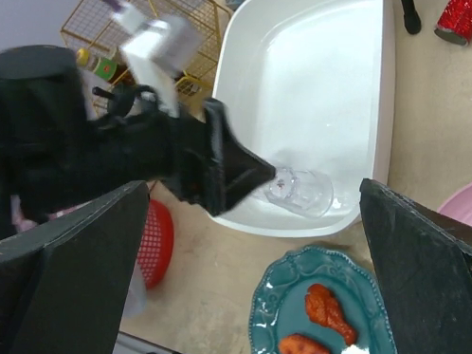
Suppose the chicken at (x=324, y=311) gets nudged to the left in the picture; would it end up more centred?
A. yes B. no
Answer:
A
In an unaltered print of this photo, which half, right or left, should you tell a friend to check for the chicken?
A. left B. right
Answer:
B
